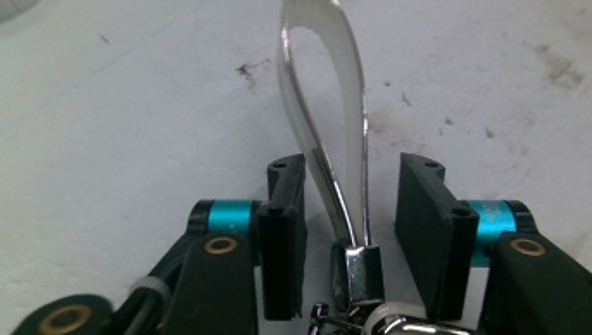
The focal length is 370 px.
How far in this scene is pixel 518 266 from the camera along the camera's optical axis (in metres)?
0.060

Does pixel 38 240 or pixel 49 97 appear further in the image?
pixel 49 97

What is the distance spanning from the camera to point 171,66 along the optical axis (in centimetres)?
14.0

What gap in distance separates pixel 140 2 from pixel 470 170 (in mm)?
143

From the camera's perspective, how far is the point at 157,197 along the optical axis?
0.114 m

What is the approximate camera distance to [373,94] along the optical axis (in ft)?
0.429

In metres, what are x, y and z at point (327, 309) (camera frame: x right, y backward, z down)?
(0.008, -0.088, 0.034)

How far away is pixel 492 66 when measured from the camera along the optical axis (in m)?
0.135

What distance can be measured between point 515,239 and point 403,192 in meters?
0.031

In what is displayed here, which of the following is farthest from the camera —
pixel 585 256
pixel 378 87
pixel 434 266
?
pixel 378 87

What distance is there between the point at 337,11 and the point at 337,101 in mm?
39

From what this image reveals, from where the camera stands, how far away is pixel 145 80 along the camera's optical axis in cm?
13.7

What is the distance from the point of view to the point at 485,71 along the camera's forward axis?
0.440 feet

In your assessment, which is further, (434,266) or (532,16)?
(532,16)

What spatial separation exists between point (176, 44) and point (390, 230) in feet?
0.346

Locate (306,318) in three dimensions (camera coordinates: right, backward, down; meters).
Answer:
(0.003, -0.089, 0.036)

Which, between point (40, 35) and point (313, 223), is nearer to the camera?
point (313, 223)

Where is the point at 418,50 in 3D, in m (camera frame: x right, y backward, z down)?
(0.047, -0.140, -0.044)

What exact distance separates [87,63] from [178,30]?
35mm

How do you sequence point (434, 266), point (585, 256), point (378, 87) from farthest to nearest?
point (378, 87) → point (585, 256) → point (434, 266)

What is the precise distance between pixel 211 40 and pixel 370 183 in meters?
0.083

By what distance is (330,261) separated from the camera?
0.308ft

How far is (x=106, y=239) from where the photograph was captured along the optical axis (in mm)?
108
